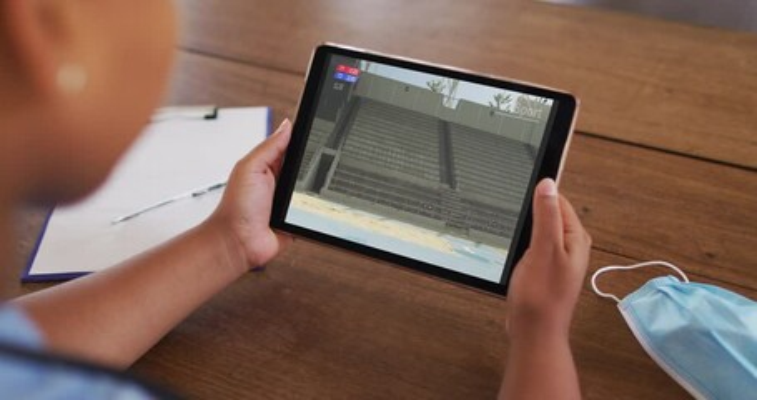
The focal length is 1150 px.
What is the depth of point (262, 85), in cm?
128.2
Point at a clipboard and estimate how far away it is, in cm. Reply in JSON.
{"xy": [145, 184], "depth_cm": 117.7}
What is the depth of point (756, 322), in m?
0.972
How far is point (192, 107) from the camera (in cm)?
126.7
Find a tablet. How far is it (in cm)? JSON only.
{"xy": [421, 164], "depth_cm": 103.0}
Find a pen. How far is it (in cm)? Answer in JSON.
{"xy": [170, 200], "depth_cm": 115.0}
